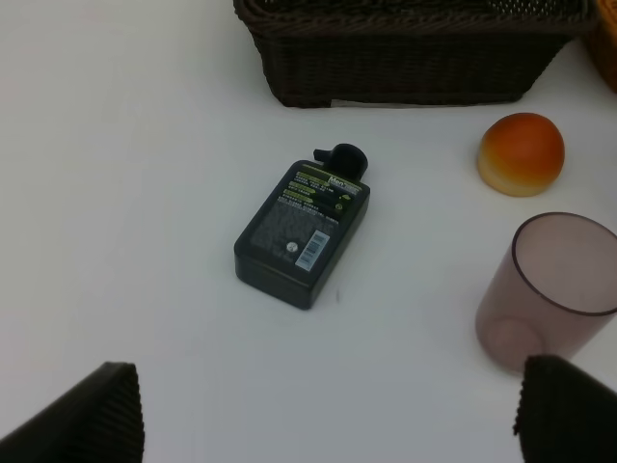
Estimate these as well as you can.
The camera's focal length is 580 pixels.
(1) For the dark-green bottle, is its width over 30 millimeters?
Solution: yes
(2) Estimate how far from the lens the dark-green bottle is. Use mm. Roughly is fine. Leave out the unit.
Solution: 406
